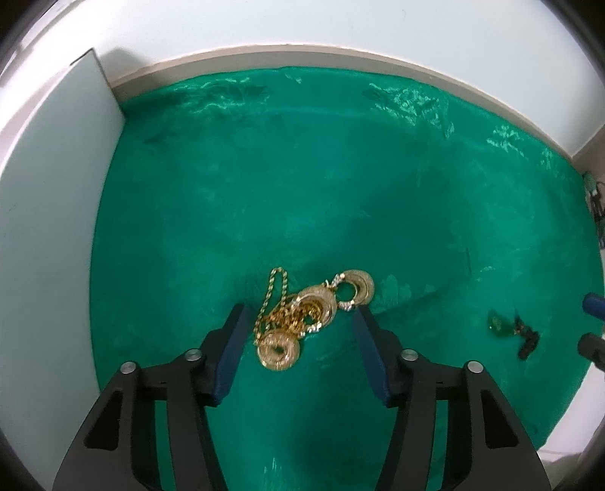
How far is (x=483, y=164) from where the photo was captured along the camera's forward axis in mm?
172

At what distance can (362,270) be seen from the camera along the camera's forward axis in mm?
126

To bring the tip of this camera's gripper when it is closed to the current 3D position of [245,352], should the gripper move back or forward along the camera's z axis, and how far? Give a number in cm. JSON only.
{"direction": "back", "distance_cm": 1.8}

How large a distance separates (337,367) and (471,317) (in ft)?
0.326

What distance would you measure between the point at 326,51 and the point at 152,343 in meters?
0.265

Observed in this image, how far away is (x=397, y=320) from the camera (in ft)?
0.400

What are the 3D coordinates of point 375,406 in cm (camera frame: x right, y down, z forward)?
(4.2, 8.8, 10.5)

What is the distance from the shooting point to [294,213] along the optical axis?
139 millimetres

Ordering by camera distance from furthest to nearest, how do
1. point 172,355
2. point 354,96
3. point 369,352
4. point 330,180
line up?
point 354,96 > point 330,180 > point 172,355 > point 369,352

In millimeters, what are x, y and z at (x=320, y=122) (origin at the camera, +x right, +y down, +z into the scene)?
(16, -102, 166)

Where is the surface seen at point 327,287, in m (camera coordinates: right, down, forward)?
(0.014, 0.020, 0.123)

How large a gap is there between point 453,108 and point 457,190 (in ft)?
0.391

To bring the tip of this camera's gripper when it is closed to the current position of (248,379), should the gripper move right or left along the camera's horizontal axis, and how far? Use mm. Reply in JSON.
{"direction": "left", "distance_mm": 27}

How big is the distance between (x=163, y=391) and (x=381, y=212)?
150 mm

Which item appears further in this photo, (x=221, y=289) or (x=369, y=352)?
(x=221, y=289)

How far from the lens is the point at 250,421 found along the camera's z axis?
0.325 feet

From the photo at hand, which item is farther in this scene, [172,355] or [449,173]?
[449,173]

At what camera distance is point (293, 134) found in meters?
0.160

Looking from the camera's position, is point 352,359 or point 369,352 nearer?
point 369,352

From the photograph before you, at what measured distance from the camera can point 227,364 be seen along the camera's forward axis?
81 millimetres

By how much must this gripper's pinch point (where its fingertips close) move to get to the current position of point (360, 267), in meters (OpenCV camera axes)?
(0.034, -0.025, 0.000)

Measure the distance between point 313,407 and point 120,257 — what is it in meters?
0.151

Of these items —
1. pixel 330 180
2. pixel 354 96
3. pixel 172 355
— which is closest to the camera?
pixel 172 355

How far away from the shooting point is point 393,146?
16.3 cm

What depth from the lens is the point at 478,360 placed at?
0.373 ft

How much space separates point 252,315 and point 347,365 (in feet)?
0.187

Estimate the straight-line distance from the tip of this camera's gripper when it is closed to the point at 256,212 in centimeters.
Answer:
6.4
